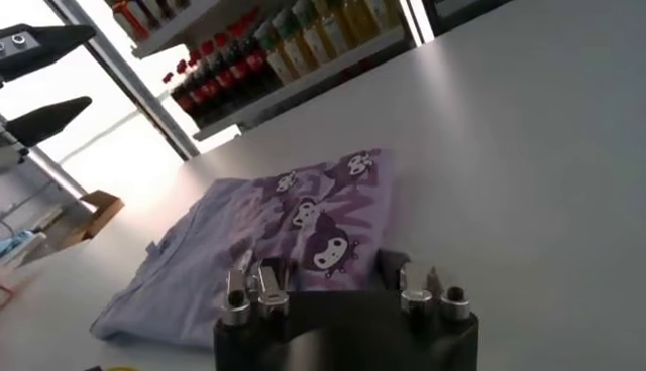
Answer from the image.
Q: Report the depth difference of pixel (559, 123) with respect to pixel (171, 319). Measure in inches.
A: -1.6
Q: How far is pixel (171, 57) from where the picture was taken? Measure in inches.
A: 66.5
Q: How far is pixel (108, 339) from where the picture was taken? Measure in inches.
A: 13.8
